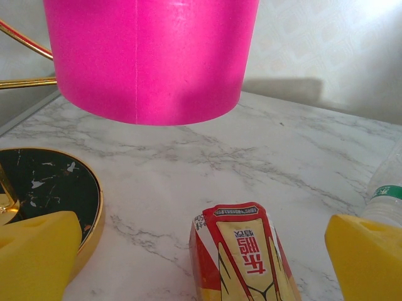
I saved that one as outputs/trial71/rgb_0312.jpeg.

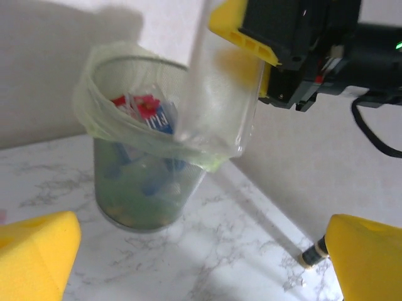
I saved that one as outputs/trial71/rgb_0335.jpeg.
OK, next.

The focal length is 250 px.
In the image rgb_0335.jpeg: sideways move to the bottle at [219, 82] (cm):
right: 1.3
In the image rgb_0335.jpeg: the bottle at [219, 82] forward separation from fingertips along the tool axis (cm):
13.4
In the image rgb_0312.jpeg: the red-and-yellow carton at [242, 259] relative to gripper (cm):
right: 2.3, down: 5.4 and forward: 2.4
